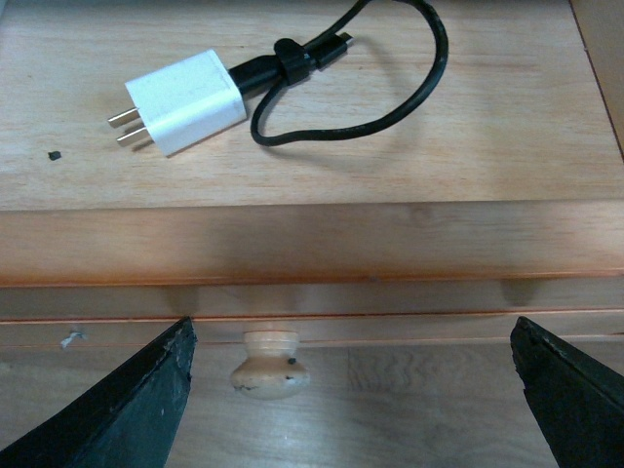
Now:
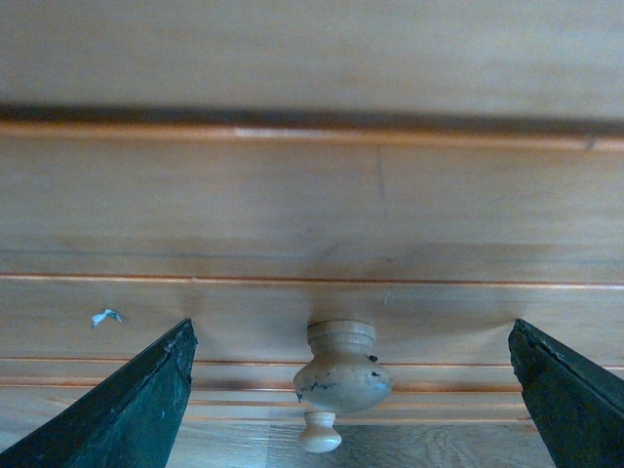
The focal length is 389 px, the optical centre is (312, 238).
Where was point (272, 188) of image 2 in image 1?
out of view
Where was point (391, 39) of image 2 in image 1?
out of view
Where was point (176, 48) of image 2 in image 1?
out of view
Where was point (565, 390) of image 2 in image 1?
on the gripper
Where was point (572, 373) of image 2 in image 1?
on the gripper
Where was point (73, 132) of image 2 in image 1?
out of view
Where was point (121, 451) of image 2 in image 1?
on the gripper
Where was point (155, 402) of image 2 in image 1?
on the gripper
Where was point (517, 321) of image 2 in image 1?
on the gripper
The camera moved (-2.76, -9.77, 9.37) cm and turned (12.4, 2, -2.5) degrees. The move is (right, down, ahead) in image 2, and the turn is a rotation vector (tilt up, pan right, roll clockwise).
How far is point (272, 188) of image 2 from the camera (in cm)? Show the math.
Same point in image 1: out of view, so can't triangulate
Depth ≈ 5.8 cm
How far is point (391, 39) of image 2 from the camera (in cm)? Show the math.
Same point in image 1: out of view, so can't triangulate
Depth ≈ 4.3 cm
